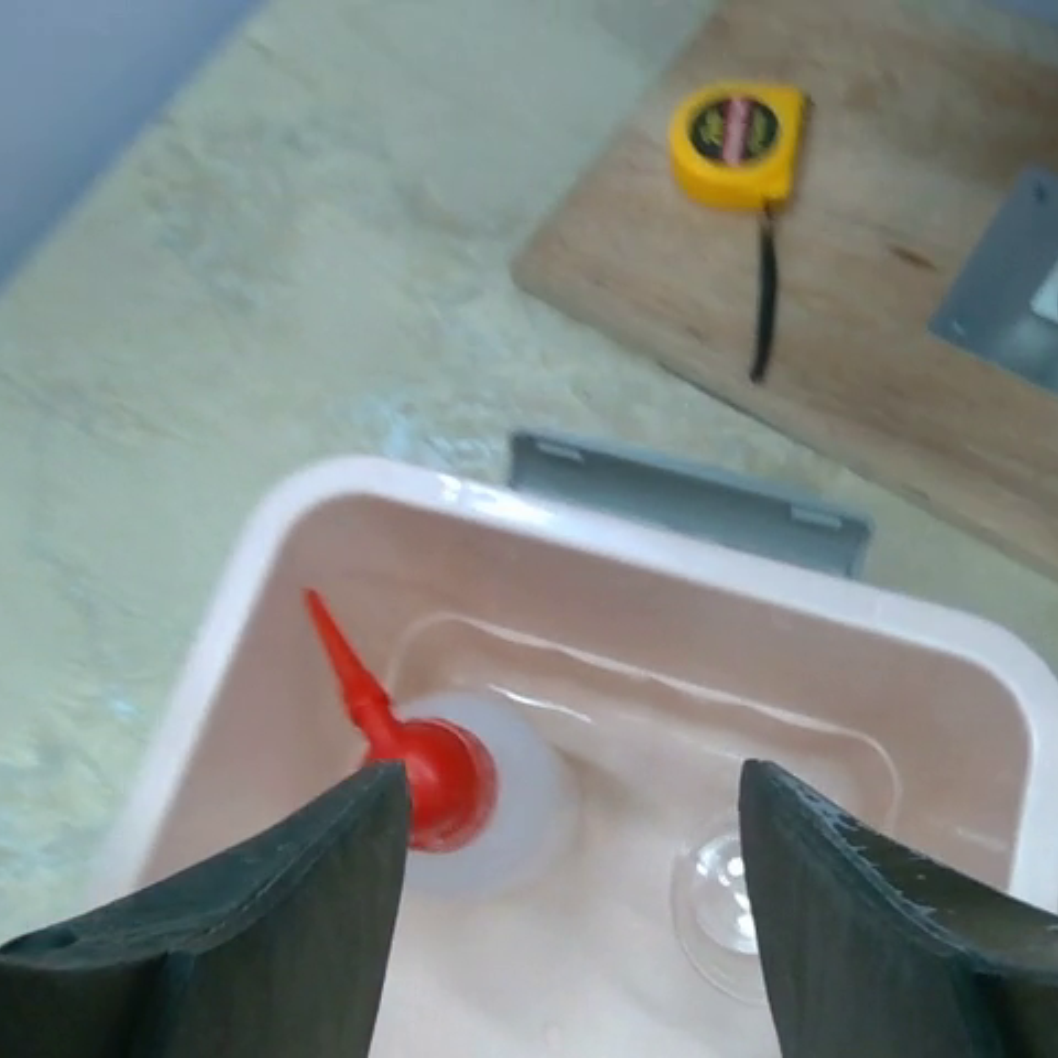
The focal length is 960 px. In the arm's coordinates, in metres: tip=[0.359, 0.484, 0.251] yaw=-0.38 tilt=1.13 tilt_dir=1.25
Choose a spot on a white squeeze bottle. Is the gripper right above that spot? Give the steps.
White squeeze bottle: at (490, 776)
Spot straight below the gripper: (637, 868)
Offset right in the picture ~ -0.031 m
Offset up in the picture ~ 0.015 m
Picture right, in the arm's axes = (cos(yaw), sin(yaw)) = (cos(-0.38), sin(-0.38)) = (0.929, -0.371)
Picture up, in the arm's axes = (-sin(yaw), cos(yaw)) = (0.371, 0.929)
Move = offset right * picture right + offset up * picture up = -0.031 * (0.929, -0.371) + 0.015 * (0.371, 0.929) = (-0.023, 0.025) m
Target = tip + move = (0.359, 0.484) + (-0.023, 0.025) = (0.336, 0.509) m
Length of the move = sqrt((-0.023)**2 + 0.025**2) = 0.034 m
Lined up (within 0.02 m)? 0.034 >= 0.02, so no
